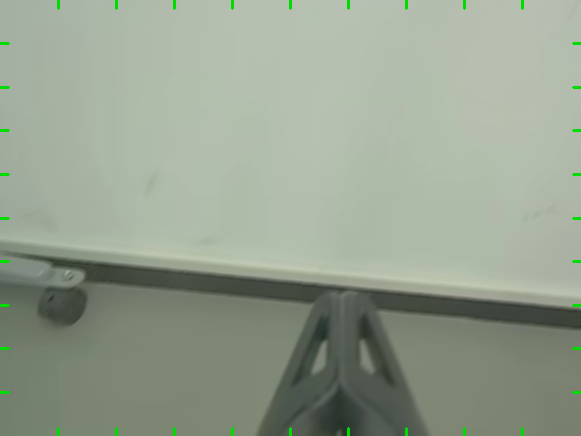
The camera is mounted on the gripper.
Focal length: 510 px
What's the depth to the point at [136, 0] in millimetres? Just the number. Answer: 653
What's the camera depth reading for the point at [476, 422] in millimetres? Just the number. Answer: 644
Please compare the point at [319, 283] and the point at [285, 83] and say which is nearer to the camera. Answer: point at [285, 83]
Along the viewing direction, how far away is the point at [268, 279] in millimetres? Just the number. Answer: 818
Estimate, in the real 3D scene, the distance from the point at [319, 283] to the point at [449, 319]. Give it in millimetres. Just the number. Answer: 230
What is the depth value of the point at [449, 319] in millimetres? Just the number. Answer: 822
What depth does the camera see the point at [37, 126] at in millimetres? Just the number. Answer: 742
